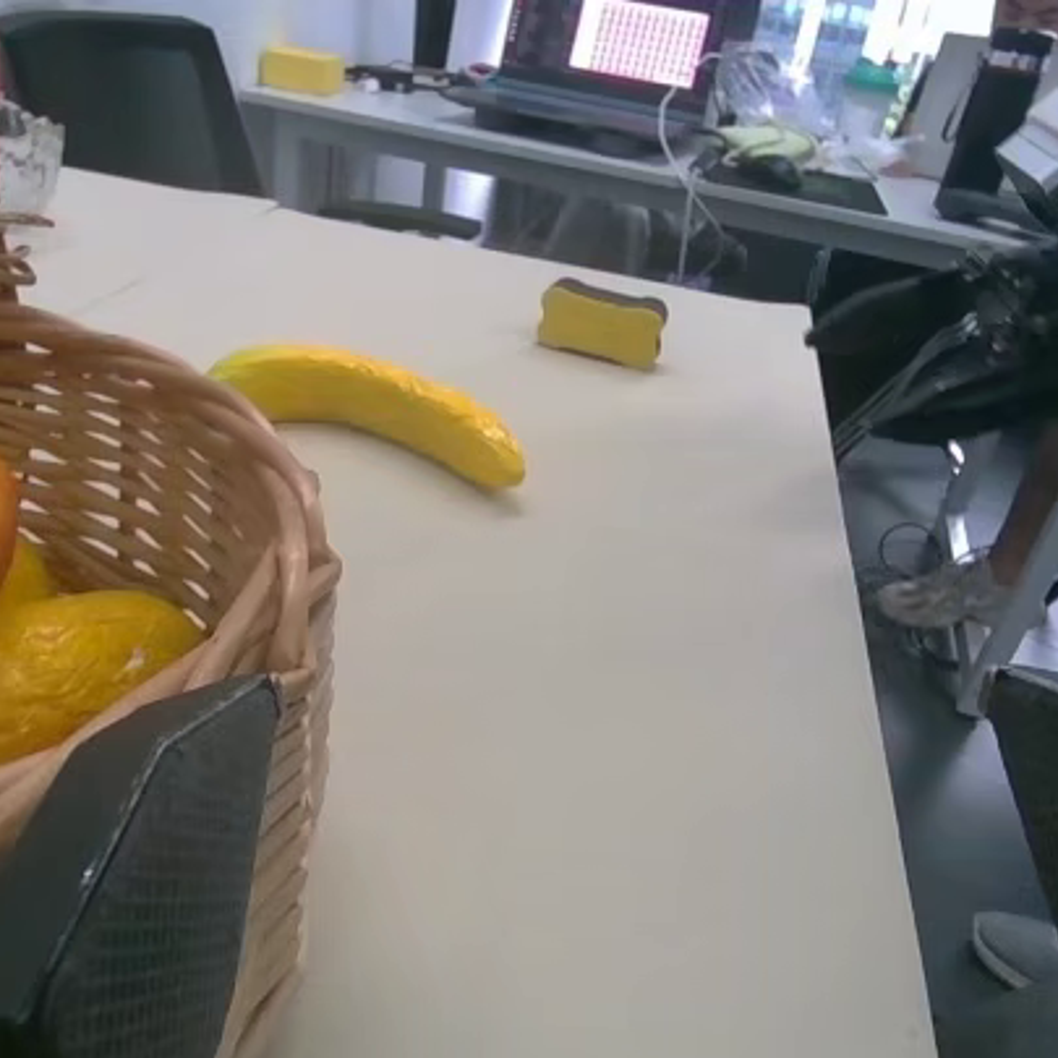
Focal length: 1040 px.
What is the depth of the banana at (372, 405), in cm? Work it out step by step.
True size ≈ 13.1 cm
Opposite edges: (225, 358), (521, 453)
Size in the image = √((521 - 225)² + (453 - 358)²) = 311 px
Depth = focal length × true size / size in the image = 1040 × 13.1 / 311 = 43.8 cm
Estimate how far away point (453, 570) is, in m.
0.38
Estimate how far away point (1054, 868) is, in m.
0.09
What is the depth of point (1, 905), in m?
0.06
